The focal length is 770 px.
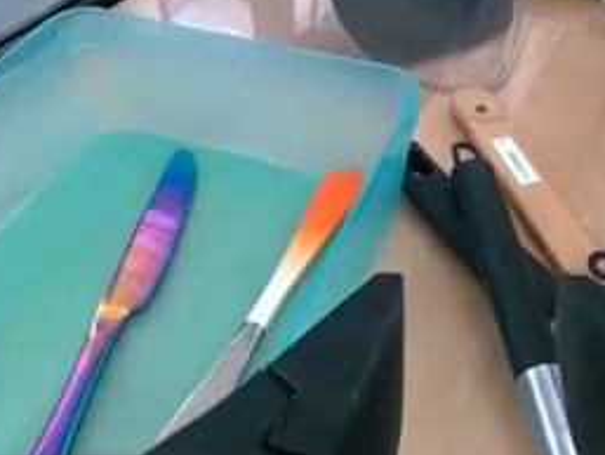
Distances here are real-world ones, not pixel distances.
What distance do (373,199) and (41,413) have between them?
149 millimetres

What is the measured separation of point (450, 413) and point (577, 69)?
25.9 centimetres

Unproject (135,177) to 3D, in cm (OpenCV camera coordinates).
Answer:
(-8.2, -2.6, 40.1)

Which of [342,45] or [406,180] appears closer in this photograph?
[406,180]

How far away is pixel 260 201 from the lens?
38.2 cm

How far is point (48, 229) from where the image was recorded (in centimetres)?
37.8

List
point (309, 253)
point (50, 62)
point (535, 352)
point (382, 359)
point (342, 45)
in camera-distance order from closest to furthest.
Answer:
point (382, 359), point (535, 352), point (309, 253), point (50, 62), point (342, 45)

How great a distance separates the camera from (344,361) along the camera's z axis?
7.7 cm

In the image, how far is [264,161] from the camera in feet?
1.32

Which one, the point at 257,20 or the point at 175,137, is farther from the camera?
the point at 257,20

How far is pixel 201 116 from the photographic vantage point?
0.41 metres

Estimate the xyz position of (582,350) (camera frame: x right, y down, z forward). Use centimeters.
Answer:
(3.4, 1.5, 9.0)

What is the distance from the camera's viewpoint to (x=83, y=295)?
1.137 feet

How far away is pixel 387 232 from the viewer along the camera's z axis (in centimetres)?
35.7

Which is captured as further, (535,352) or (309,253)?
(309,253)

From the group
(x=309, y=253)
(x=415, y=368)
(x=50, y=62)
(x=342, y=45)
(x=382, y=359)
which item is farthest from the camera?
(x=342, y=45)

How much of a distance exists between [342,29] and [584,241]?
0.642 ft

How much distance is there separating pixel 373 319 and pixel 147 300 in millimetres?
261

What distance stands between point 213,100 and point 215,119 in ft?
0.04

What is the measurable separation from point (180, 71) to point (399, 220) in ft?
0.44

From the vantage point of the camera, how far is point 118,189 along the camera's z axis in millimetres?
394

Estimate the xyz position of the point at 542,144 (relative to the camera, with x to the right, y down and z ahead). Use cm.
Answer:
(13.1, -4.5, 40.3)

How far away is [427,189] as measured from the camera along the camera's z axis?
0.36 meters
